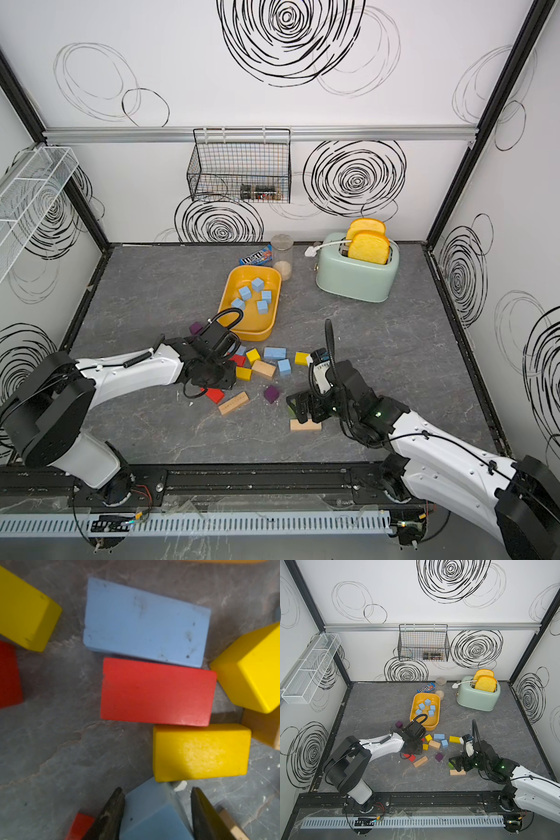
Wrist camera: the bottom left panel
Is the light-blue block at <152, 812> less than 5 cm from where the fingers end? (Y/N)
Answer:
Y.
